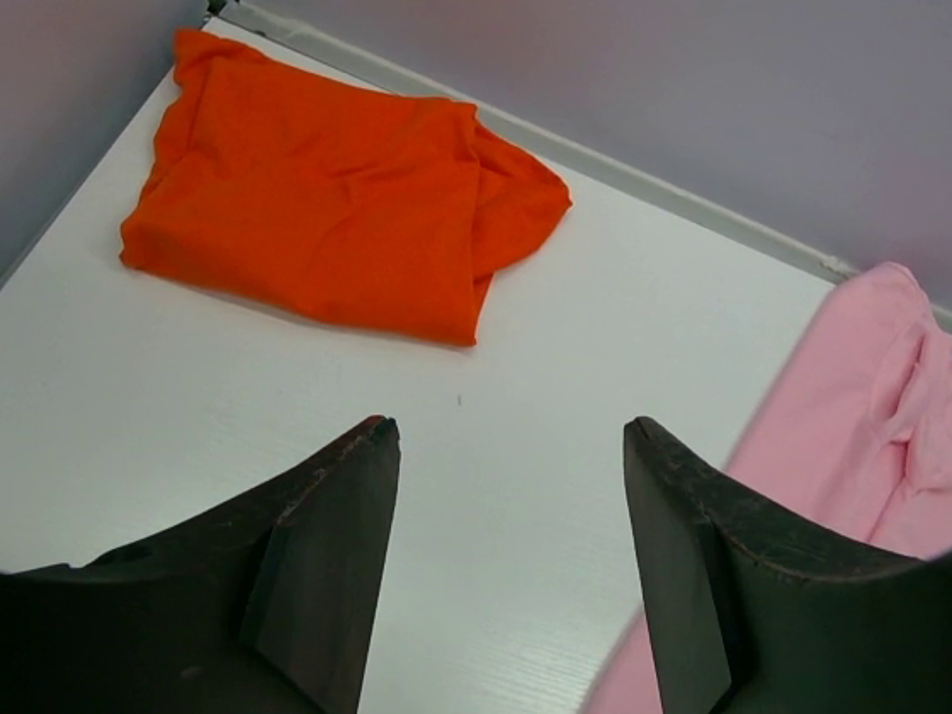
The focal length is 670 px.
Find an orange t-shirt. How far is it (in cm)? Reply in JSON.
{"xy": [332, 192], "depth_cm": 45.8}
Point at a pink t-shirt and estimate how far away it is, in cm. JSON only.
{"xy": [874, 449], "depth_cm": 55.3}
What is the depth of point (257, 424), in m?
0.402
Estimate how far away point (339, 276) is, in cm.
43.4
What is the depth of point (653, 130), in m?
0.577
